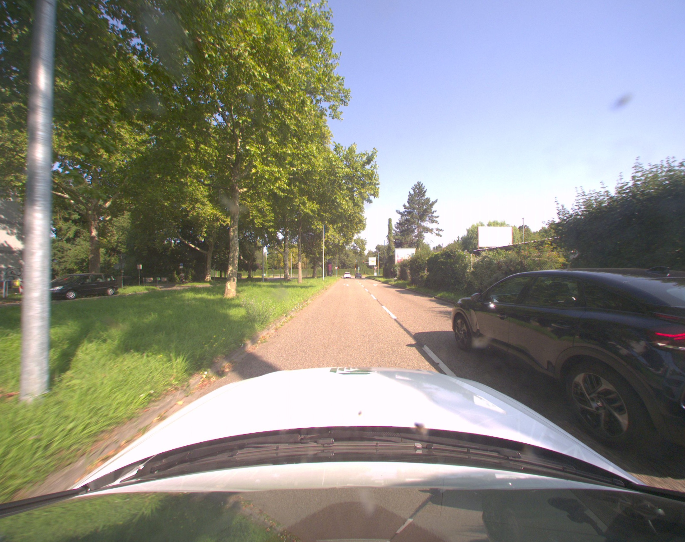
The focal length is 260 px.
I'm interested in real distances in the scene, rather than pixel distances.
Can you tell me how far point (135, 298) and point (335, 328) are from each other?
875 centimetres

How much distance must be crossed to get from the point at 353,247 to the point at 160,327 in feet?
215

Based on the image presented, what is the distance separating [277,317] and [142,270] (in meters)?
45.3

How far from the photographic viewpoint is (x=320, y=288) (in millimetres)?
19476

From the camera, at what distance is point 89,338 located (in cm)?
465

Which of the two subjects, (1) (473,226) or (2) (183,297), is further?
(1) (473,226)

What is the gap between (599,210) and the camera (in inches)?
230

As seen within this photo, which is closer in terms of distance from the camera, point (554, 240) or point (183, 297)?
point (554, 240)

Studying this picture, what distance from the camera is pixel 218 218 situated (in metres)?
42.3

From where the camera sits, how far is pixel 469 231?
162ft

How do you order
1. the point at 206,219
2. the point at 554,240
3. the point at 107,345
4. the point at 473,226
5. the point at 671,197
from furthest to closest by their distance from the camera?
1. the point at 473,226
2. the point at 206,219
3. the point at 554,240
4. the point at 671,197
5. the point at 107,345

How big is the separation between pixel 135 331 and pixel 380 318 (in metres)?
6.22

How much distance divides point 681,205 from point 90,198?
11.1m

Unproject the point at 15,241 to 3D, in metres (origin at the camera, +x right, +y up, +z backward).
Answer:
(-32.14, 2.65, -24.81)

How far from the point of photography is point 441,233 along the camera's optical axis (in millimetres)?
49743

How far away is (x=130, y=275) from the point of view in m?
45.1

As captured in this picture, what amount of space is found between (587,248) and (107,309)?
13557mm

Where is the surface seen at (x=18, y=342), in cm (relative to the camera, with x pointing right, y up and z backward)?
(-561, -122, -437)

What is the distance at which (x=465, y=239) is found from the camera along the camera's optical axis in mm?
48321

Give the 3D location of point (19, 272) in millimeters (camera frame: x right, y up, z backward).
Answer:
(-32086, -247, -25053)

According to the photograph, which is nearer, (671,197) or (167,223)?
(671,197)

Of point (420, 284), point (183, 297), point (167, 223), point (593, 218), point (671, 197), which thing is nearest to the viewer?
point (671, 197)

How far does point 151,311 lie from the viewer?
754cm
